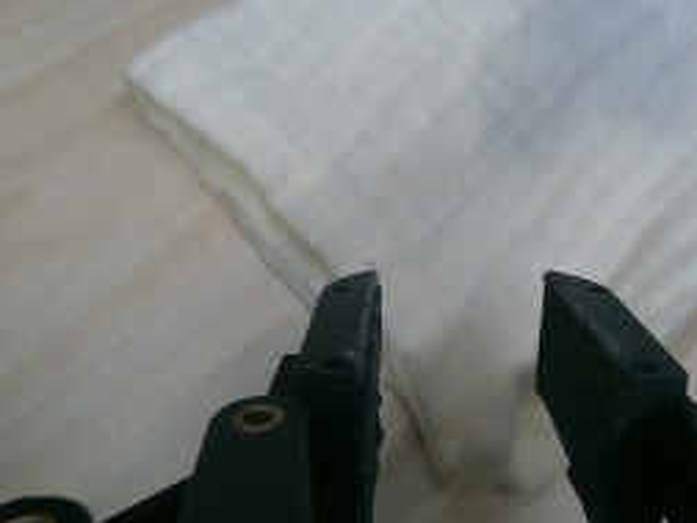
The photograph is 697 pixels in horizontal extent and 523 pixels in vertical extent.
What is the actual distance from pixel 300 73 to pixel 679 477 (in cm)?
13.7

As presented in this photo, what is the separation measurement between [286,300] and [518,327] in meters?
0.054

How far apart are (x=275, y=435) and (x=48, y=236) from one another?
110mm

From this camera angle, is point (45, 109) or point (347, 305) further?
point (45, 109)

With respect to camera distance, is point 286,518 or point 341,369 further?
point 341,369

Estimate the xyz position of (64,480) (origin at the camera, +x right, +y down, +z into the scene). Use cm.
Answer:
(-5.9, 4.6, 13.0)

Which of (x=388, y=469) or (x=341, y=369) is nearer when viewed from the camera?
(x=341, y=369)

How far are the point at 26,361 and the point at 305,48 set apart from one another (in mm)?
106

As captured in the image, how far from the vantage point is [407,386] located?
0.429 feet

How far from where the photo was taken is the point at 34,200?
15.8cm

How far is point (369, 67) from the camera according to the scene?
6.55 inches

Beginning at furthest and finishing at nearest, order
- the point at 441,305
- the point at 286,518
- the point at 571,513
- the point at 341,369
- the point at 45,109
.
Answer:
the point at 45,109 > the point at 441,305 > the point at 571,513 > the point at 341,369 > the point at 286,518

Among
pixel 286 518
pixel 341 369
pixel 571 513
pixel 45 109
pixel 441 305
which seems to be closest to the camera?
pixel 286 518

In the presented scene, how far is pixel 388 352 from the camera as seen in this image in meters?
0.134

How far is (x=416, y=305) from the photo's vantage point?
13.8cm

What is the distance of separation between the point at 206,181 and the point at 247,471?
0.106 m

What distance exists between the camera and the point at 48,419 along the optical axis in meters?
0.136

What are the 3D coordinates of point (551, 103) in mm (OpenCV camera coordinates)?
(54, -42, 157)

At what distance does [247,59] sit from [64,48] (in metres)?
0.052

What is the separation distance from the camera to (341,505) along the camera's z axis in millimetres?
78

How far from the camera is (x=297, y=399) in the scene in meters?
0.076

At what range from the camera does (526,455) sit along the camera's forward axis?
0.122m

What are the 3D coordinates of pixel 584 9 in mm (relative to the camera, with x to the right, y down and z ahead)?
(68, -72, 168)
